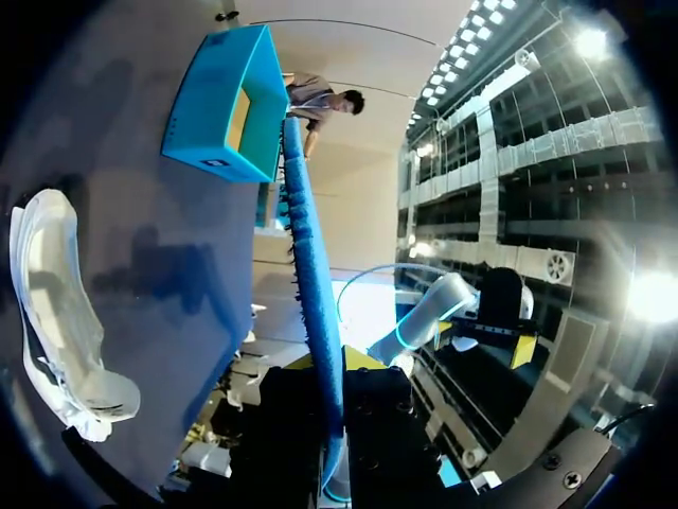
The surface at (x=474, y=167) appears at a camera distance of 387.3 centimetres.
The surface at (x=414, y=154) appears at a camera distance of 593.1 centimetres.
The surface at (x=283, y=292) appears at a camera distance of 222.6 centimetres.
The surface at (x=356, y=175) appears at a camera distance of 245.6 centimetres.
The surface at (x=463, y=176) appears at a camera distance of 423.3 centimetres.
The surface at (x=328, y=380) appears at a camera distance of 6.6 centimetres.
